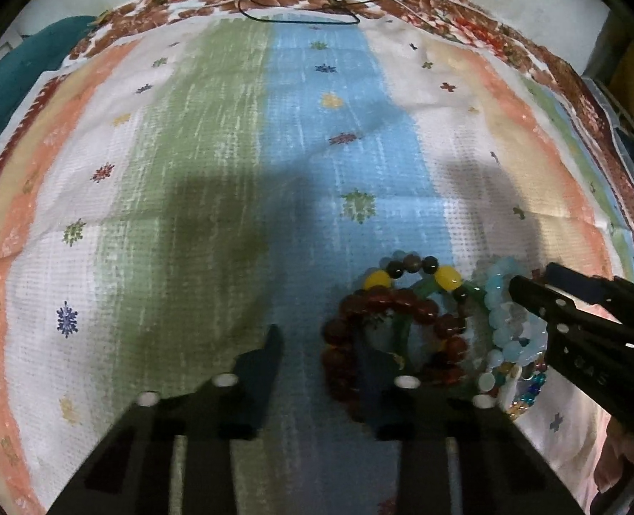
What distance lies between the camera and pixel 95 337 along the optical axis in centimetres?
10.2

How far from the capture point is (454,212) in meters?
0.155

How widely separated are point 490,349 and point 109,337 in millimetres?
220

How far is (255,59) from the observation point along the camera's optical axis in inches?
8.25

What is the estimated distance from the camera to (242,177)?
0.152 meters

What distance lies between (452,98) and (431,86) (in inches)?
1.09

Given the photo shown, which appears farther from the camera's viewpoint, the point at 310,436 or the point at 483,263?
the point at 483,263

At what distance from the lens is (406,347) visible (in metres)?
0.124

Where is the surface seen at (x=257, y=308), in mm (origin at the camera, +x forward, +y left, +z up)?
(124, 29, -25)

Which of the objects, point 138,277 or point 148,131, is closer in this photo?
point 138,277

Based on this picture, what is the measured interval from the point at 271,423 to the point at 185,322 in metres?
0.065

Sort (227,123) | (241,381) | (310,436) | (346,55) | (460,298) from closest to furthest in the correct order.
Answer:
(241,381)
(310,436)
(460,298)
(227,123)
(346,55)

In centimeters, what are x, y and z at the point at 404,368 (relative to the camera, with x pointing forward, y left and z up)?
(12.0, -4.5, -5.6)

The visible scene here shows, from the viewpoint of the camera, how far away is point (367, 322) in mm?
127

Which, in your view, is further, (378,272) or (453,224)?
(453,224)

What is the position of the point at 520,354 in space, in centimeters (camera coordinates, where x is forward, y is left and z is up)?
(11.1, -12.0, -5.5)

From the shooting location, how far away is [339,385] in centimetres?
10.9

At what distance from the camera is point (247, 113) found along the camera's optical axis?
0.174 metres

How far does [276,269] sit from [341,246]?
0.037 meters

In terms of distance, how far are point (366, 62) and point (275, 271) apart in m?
0.254

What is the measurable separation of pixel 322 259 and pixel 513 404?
155 mm

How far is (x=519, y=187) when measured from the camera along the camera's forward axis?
6.99 inches

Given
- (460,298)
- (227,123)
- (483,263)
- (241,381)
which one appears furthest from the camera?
(227,123)
